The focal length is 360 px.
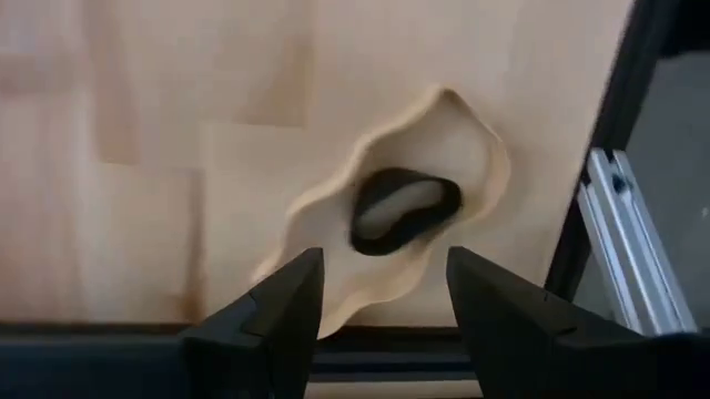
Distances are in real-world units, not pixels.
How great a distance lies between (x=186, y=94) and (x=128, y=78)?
24mm

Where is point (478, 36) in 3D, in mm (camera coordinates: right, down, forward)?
(55, -75, 161)

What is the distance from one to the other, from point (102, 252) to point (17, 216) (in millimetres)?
37

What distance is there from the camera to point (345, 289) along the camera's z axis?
0.197m

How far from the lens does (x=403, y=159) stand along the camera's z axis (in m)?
0.176

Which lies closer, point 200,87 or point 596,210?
point 200,87

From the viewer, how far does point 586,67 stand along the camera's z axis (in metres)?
0.173

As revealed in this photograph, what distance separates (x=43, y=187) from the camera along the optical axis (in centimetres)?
15.9

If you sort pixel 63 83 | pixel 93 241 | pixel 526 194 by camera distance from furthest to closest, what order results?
pixel 526 194 > pixel 93 241 > pixel 63 83

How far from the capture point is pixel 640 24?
0.558ft

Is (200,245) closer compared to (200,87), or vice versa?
(200,87)

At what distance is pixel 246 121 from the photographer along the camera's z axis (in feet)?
0.527

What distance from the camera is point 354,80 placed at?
0.528 ft

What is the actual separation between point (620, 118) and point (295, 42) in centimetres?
16.6

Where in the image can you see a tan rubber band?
(333, 239)

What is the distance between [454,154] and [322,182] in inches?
2.64

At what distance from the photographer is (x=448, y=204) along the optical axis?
0.603 ft

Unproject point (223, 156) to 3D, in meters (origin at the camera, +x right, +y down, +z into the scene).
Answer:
(-0.061, -0.021, 0.165)

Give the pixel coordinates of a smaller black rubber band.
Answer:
(404, 208)
